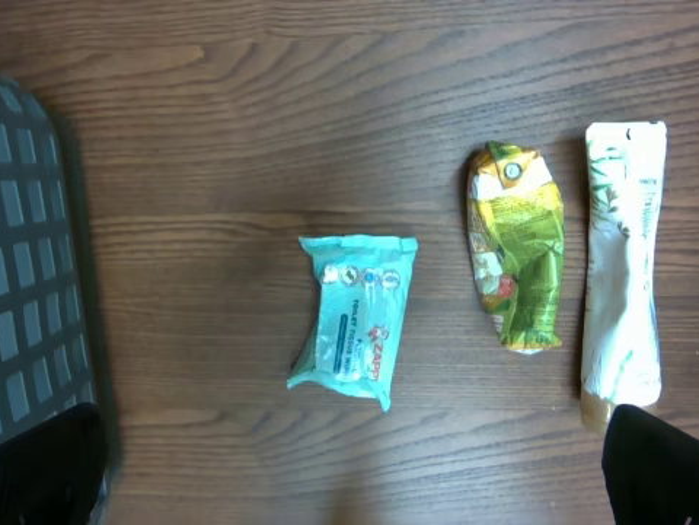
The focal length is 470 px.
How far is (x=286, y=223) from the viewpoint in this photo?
14.25 inches

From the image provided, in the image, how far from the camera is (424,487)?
0.390m

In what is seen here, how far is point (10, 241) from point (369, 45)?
26.1 cm

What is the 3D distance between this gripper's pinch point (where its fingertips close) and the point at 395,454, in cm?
31.9

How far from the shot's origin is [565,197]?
1.120 feet

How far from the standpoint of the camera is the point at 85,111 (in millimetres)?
361

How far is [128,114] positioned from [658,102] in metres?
0.383

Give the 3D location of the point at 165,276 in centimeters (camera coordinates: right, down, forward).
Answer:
(-14.8, 1.1, 37.7)

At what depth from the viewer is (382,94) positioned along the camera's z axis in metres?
0.340

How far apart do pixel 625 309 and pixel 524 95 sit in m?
0.160

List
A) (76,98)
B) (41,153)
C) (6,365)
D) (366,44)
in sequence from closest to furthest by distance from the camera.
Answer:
(6,365), (41,153), (366,44), (76,98)

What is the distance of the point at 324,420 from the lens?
0.387 metres

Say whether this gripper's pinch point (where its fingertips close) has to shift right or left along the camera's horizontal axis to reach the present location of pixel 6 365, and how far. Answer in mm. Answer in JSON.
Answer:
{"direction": "left", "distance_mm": 189}

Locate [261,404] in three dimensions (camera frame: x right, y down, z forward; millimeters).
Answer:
(-73, 117, 390)

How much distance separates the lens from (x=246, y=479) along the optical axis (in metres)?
0.403

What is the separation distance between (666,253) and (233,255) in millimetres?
322

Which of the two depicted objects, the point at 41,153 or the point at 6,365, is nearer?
the point at 6,365

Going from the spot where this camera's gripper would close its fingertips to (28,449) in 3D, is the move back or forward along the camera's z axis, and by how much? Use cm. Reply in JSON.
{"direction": "back", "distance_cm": 2.4}

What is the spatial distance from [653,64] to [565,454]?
294 millimetres

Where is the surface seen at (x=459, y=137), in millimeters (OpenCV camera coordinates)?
(79, -90, 341)

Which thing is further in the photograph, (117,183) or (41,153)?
(117,183)

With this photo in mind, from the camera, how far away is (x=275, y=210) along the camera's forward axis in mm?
361

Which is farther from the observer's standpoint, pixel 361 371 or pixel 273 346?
pixel 273 346

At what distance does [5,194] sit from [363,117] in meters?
0.230

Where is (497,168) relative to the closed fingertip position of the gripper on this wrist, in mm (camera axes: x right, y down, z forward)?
(92, -92, 195)

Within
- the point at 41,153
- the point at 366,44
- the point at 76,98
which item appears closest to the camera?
the point at 41,153

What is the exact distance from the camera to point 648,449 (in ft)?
0.263
